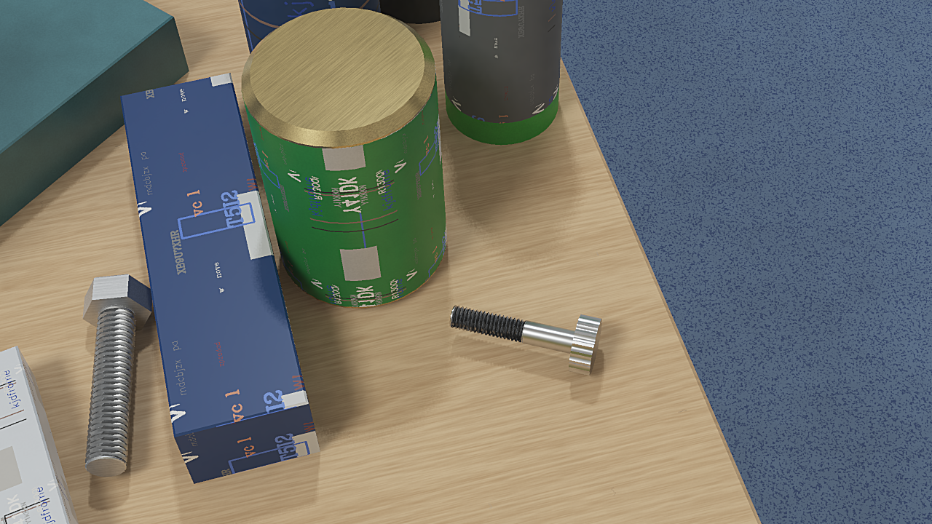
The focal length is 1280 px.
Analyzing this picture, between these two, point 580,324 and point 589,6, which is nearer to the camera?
point 580,324

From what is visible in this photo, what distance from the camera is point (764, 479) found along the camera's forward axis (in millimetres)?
1338

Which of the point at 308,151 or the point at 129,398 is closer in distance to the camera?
the point at 308,151

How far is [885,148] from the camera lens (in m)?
1.61

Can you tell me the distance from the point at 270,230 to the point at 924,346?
3.440 ft

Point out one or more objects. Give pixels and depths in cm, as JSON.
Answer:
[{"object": "box", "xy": [215, 283], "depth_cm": 51.3}, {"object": "bolt", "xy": [113, 367], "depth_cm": 51.3}]

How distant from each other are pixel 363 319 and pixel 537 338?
78 millimetres

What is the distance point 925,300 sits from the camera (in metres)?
1.47

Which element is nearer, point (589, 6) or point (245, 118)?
point (245, 118)

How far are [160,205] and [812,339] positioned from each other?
1.05m

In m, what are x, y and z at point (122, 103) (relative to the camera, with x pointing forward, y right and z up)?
(0.575, -0.154, 0.071)

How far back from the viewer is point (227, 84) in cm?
58.1

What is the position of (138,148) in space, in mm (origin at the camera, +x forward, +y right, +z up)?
(559, -143, 50)

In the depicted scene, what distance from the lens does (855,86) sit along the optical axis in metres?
1.68

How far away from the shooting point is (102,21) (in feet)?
2.00

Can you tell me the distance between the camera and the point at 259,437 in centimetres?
48.7

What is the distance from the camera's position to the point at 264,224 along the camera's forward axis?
531 mm

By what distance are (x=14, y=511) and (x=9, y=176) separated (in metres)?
0.17
